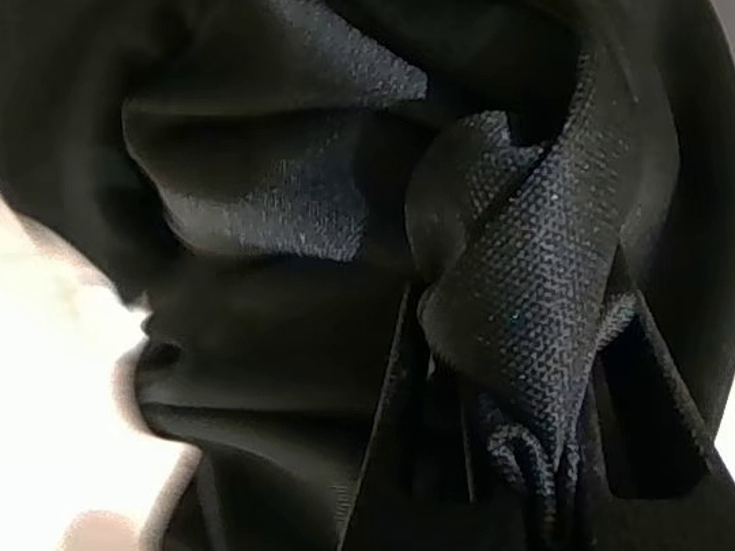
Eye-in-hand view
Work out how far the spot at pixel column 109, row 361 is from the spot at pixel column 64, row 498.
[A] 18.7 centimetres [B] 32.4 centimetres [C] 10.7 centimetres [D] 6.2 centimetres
C
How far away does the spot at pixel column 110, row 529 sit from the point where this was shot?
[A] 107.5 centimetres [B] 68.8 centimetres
B
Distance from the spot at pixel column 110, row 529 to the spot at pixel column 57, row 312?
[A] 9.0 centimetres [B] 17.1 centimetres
B
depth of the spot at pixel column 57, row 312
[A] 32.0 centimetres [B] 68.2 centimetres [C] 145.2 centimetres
B
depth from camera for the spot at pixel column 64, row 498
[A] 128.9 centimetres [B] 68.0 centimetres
B
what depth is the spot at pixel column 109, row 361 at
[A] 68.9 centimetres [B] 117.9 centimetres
A
